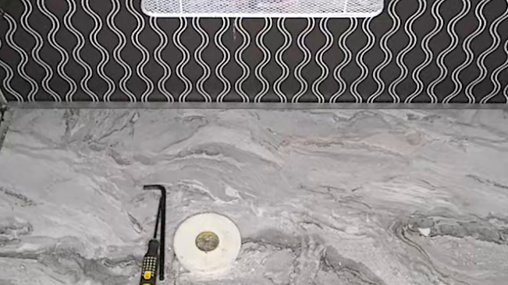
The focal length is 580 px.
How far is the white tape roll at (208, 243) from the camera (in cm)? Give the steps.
True size: about 11.2 cm
Opposite edges: (185, 265), (230, 221)
Size in pixels = sqrt((230 - 185)^2 + (265 - 221)^2) = 63 px
Depth = focal length * true size / size in pixels = 580 * 11.2 / 63 = 103.1 cm
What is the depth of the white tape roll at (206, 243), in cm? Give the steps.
True size: about 11.3 cm
Opposite edges: (184, 221), (228, 265)
Size in pixels = sqrt((228 - 184)^2 + (265 - 221)^2) = 62 px
Depth = focal length * true size / size in pixels = 580 * 11.3 / 62 = 105.7 cm
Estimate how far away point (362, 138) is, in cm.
117.1
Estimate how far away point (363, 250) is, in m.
1.009
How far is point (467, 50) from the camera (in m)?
1.160
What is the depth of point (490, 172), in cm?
113.2
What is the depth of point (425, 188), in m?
1.100
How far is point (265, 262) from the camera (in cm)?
99.4
